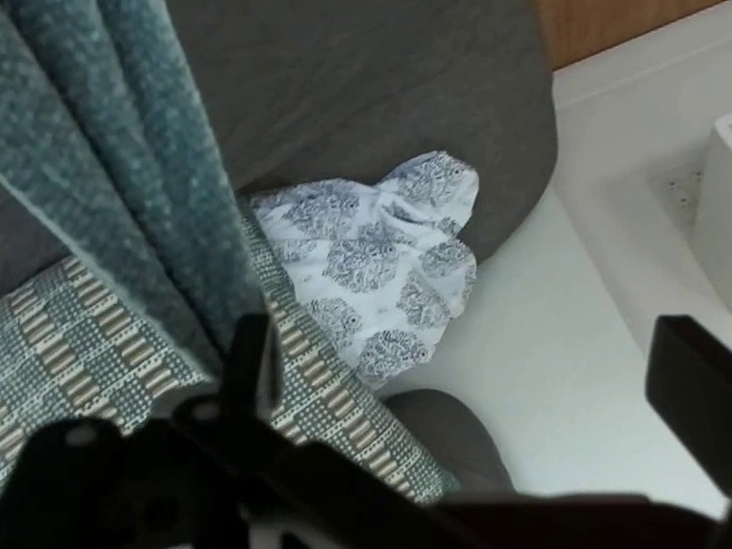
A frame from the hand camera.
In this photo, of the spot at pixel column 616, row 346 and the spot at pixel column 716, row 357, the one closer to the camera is the spot at pixel column 716, row 357.
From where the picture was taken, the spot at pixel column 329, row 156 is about 81.5 cm away.
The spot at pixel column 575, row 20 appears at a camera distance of 133.6 cm.
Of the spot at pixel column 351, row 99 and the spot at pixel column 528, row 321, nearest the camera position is the spot at pixel column 351, row 99.
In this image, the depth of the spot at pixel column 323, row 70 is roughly 57.9 cm.
